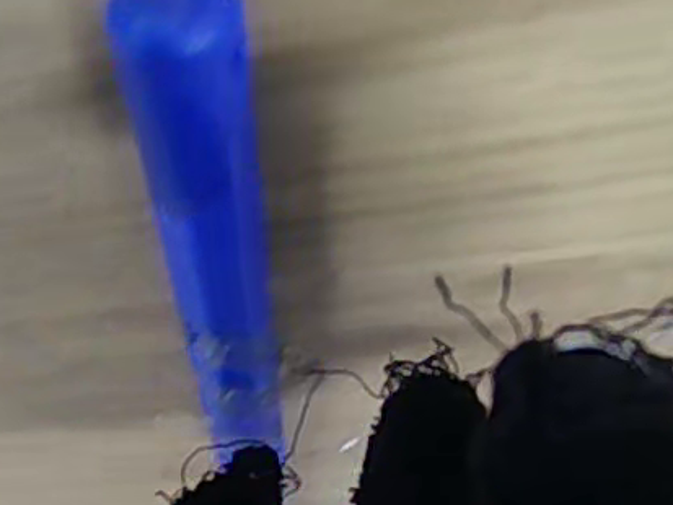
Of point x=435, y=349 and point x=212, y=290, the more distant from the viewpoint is point x=435, y=349.
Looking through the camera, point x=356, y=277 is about 5.5 inches away.
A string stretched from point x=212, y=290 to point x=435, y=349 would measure 1.8 inches.
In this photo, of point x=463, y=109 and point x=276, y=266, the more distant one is point x=276, y=266.
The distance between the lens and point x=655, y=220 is 4.9 inches.
